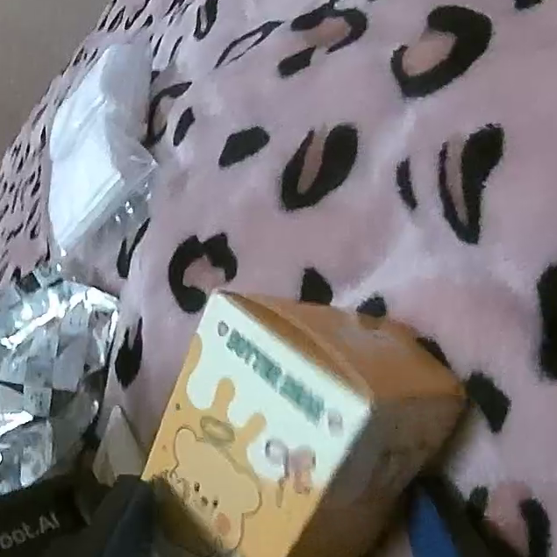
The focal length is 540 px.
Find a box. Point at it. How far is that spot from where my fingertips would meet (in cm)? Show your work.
Where the fingertips would meet: at (281, 490), depth ≈ 12.9 cm
Box: at (299, 421), depth ≈ 9.2 cm
Forward = object depth - fingertip depth = 9.2 - 12.9 = -3.7 cm
Right of the fingertips ≈ 0.3 cm
Down from the fingertips ≈ -2.3 cm
Straight-line distance = √(forward² + right² + down²) = √((-3.7)² + 0.3² + (-2.3)²) = 4.4 cm
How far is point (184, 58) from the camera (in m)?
0.244
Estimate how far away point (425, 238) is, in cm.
12.5
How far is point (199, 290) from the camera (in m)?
0.179
